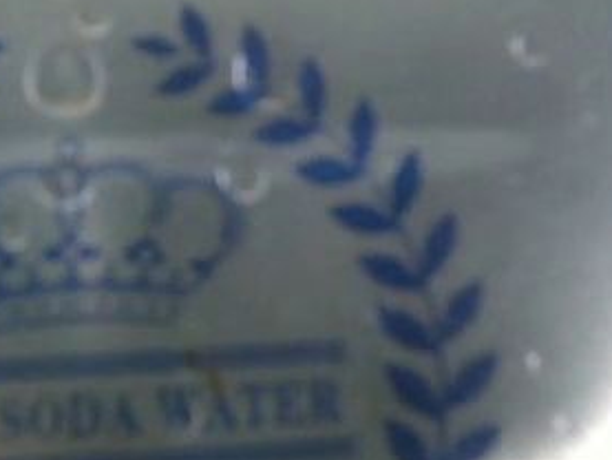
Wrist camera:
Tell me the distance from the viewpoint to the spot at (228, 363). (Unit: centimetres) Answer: I'd estimate 6 cm.
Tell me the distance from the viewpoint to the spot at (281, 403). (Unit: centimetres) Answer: I'd estimate 6 cm.
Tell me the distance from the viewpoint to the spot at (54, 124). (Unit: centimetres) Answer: I'd estimate 6 cm.
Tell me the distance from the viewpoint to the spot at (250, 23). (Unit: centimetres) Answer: I'd estimate 6 cm.
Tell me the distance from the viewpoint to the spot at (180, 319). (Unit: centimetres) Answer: I'd estimate 6 cm.
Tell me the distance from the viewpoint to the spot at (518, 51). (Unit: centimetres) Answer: I'd estimate 6 cm.
